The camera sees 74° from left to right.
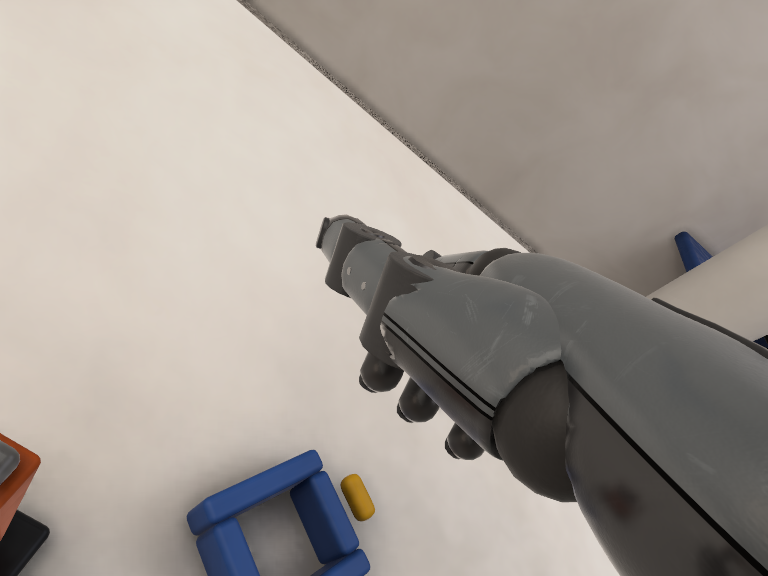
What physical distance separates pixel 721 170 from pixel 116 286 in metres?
2.437

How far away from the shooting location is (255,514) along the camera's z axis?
0.234 m

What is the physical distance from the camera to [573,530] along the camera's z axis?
36.0 cm

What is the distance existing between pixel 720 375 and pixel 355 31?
7.694ft

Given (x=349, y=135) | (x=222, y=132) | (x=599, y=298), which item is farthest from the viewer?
(x=349, y=135)

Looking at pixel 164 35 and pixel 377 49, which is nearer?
pixel 164 35

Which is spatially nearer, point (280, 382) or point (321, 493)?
point (321, 493)

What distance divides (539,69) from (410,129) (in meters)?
0.599

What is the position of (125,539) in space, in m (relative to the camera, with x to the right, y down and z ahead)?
(-0.102, 0.099, 0.199)

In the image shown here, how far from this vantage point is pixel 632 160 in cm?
215.8

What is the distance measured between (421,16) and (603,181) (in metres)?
1.048

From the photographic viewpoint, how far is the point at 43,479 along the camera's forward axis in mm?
194

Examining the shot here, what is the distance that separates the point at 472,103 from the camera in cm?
218.7

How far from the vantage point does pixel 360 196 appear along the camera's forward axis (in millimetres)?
436

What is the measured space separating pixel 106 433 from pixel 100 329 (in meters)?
0.051

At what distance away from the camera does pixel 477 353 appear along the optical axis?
0.300ft

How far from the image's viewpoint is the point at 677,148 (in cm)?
208.5

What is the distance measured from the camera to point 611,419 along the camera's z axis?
0.224 ft

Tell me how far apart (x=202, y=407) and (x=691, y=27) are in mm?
2227

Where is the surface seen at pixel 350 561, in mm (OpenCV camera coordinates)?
(-15, 121, 224)

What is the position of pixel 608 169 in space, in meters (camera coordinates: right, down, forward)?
(0.976, -0.515, 2.205)

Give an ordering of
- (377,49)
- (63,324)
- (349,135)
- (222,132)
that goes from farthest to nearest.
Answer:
(377,49)
(349,135)
(222,132)
(63,324)

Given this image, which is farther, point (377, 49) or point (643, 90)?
point (377, 49)
